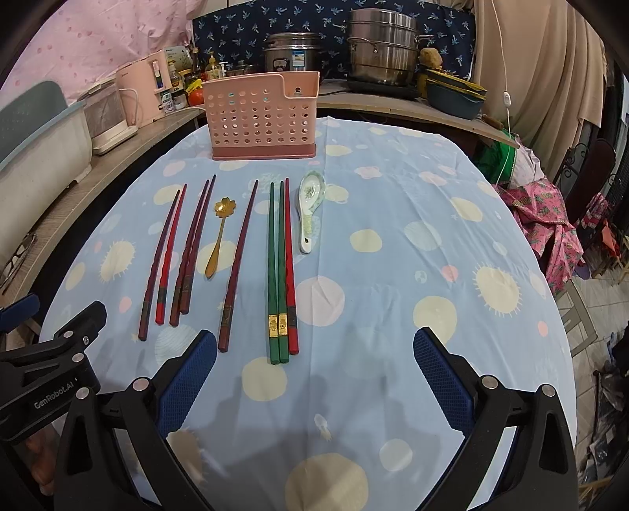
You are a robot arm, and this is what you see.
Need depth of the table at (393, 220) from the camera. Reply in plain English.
The table at (393, 220) sits 0.272 m from the camera.
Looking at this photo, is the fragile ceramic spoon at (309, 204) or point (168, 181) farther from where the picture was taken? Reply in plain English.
Of the fragile ceramic spoon at (309, 204) and point (168, 181), the camera is farther from point (168, 181).
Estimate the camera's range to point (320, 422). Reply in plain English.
The estimated depth of point (320, 422) from the camera is 0.140 m.
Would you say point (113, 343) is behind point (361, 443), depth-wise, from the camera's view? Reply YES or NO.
YES
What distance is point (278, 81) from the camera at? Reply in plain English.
As far as I can tell, point (278, 81) is 0.277 m from the camera.
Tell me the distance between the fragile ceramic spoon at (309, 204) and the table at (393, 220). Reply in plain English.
The estimated distance from the table at (393, 220) to the fragile ceramic spoon at (309, 204) is 0.101 m.
